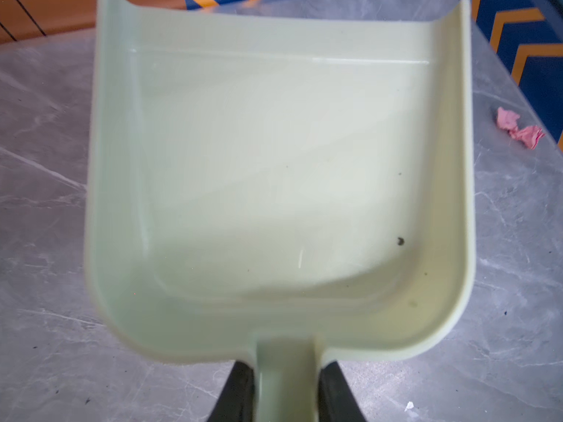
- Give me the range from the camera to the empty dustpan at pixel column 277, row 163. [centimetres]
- 11 centimetres
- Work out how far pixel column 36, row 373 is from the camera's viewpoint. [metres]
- 0.25 metres
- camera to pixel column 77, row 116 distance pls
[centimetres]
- 31 centimetres
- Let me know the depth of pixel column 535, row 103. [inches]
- 20 inches
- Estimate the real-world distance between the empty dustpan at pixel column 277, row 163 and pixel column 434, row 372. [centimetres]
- 35 centimetres
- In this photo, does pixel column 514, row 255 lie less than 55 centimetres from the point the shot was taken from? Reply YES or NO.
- YES
